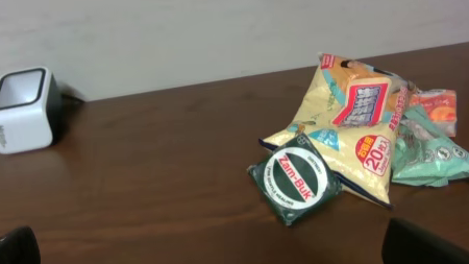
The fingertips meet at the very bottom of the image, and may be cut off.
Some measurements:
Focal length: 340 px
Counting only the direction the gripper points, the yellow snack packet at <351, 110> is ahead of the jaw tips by 0.298 metres.
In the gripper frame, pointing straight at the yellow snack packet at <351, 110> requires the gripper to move down.
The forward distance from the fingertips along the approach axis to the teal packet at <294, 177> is 0.191 metres.
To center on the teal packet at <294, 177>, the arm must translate right.
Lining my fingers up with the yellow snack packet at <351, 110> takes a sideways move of 0.170 metres to the right.
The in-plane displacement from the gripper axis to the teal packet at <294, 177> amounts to 0.081 metres to the right and 0.095 metres down.
